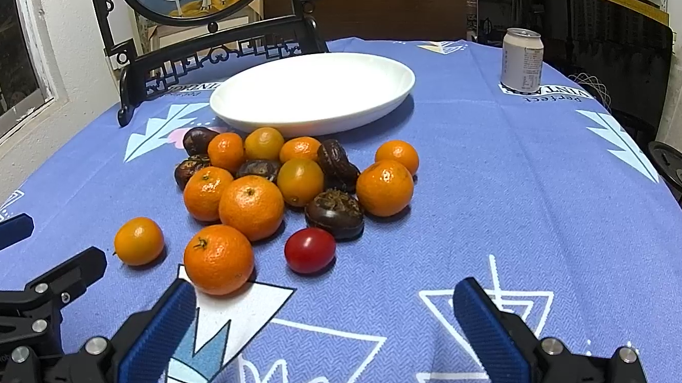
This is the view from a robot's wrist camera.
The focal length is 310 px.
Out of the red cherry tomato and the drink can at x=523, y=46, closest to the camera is the red cherry tomato.
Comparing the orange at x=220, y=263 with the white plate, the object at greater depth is the white plate.
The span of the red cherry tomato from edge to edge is 3.1 centimeters.
